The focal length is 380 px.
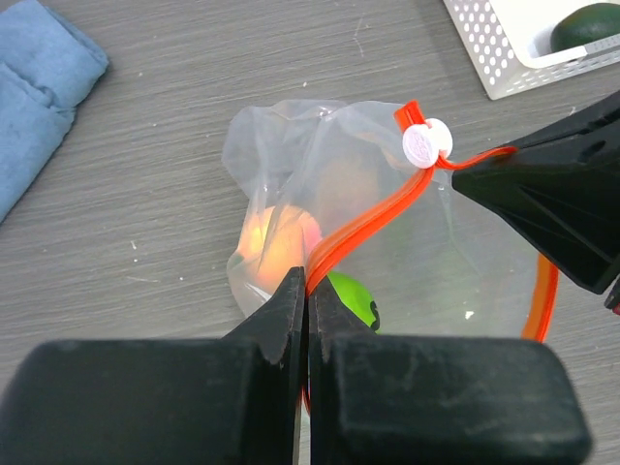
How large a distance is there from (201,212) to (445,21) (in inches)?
14.92

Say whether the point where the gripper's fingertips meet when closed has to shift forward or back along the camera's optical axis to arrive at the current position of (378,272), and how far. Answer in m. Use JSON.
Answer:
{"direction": "forward", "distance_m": 0.257}

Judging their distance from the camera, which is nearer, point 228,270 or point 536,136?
point 536,136

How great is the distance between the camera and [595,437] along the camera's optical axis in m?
0.369

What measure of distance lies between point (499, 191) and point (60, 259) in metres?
0.439

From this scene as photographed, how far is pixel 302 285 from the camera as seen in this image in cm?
12.7

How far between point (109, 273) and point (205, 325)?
0.122 meters

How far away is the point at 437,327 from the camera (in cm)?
39.3

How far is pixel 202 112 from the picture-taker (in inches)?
17.66

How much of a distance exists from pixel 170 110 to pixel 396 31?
29.4 centimetres

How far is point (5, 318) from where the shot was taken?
1.323 ft

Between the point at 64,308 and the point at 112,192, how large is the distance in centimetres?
13.6

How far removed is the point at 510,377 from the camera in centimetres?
3.3

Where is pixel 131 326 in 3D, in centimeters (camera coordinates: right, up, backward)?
(-18.9, -9.8, -39.9)

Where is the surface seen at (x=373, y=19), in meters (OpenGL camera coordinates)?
(0.079, 0.268, -0.471)

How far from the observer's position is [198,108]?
0.450 metres

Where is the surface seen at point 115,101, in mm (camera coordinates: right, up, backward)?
(-235, 160, -454)

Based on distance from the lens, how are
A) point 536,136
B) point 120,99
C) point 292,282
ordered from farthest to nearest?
point 120,99
point 536,136
point 292,282

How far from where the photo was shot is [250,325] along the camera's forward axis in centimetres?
9.2

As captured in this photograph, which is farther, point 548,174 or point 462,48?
point 462,48

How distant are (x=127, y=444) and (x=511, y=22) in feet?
1.898

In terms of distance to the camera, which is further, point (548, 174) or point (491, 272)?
point (491, 272)

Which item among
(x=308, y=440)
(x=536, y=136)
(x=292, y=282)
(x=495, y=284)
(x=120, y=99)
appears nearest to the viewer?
(x=292, y=282)

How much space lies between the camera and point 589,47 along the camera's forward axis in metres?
0.364

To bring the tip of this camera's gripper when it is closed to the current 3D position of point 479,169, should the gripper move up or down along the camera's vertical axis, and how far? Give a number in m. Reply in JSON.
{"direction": "up", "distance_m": 0.046}

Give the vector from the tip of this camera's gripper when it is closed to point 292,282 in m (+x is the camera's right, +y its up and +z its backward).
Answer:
(-0.004, 0.001, 0.020)

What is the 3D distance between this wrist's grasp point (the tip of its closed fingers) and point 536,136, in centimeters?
11.1
